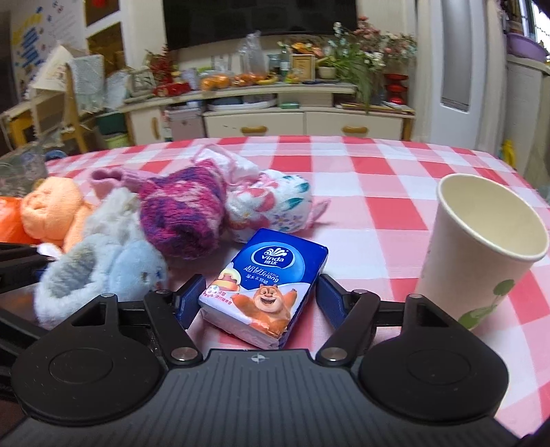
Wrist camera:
Give me the depth of the point at (74,82).
(a) 155.2 cm (b) 109.2 cm
Answer: b
Work out how far the point at (134,159) is from the camera's viewpoint.
(a) 40.4 cm (b) 21.4 cm (c) 76.3 cm (d) 11.3 cm
Answer: a
Between the point at (342,18) and the point at (116,137), which is nearer the lens?
(a) the point at (342,18) (b) the point at (116,137)
Answer: a
From the camera's point of view, is the point at (103,97) or the point at (231,148) farther away?
(a) the point at (231,148) (b) the point at (103,97)
Answer: b
What's the camera depth reading for the point at (309,177)?
(a) 13.1 cm (b) 28.3 cm (c) 6.0 cm (d) 2.8 cm
Answer: b
Taking depth into account, what's the distance between the point at (103,97) and the point at (309,177)?
(a) 528.4 cm (b) 180.1 cm (c) 105.2 cm (d) 308.5 cm
Answer: b
